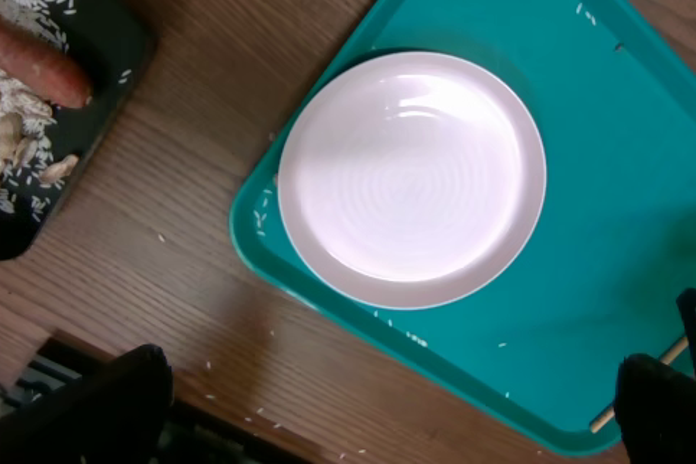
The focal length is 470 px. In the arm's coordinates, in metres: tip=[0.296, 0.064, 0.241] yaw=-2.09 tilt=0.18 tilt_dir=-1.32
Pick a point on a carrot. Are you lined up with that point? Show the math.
Carrot: at (20, 54)
Spot straight below the gripper: (349, 140)
Gap right in the image: about -0.182 m
Gap up in the image: about 0.057 m
Image right, in the arm's axes = (cos(yaw), sin(yaw)) = (cos(-2.09), sin(-2.09)) = (-0.496, -0.868)
Image up, in the arm's axes = (-sin(yaw), cos(yaw)) = (0.868, -0.496)
Move = gap right * image right + gap up * image up = -0.182 * (-0.496, -0.868) + 0.057 * (0.868, -0.496) = (0.140, 0.130) m
Goal = tip + move = (0.296, 0.064) + (0.140, 0.130) = (0.436, 0.194) m
Distance to move = sqrt(0.140^2 + 0.130^2) = 0.191 m
Lined up (within 0.02 m)? 0.191 >= 0.02, so no
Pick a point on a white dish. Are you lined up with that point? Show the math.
White dish: at (414, 167)
Spot straight below the gripper: (349, 140)
Gap right in the image: about 0.046 m
Gap up in the image: about -0.021 m
Image right, in the arm's axes = (cos(yaw), sin(yaw)) = (cos(-2.09), sin(-2.09)) = (-0.496, -0.868)
Image up, in the arm's axes = (-sin(yaw), cos(yaw)) = (0.868, -0.496)
Move = gap right * image right + gap up * image up = 0.046 * (-0.496, -0.868) + (-0.021) * (0.868, -0.496) = (-0.041, -0.030) m
Goal = tip + move = (0.296, 0.064) + (-0.041, -0.030) = (0.255, 0.034) m
Distance to move = sqrt((-0.041)^2 + (-0.030)^2) = 0.051 m
Lined up (within 0.02 m)? 0.051 >= 0.02, so no
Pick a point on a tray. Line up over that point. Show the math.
Tray: at (673, 203)
Spot straight below the gripper: (349, 140)
Gap right in the image: about 0.259 m
Gap up in the image: about -0.056 m
Image right, in the arm's axes = (cos(yaw), sin(yaw)) = (cos(-2.09), sin(-2.09)) = (-0.496, -0.868)
Image up, in the arm's axes = (-sin(yaw), cos(yaw)) = (0.868, -0.496)
Move = gap right * image right + gap up * image up = 0.259 * (-0.496, -0.868) + (-0.056) * (0.868, -0.496) = (-0.177, -0.197) m
Goal = tip + move = (0.296, 0.064) + (-0.177, -0.197) = (0.119, -0.133) m
Distance to move = sqrt((-0.177)^2 + (-0.197)^2) = 0.265 m
Lined up before moving (within 0.02 m)? 0.265 >= 0.02, so no
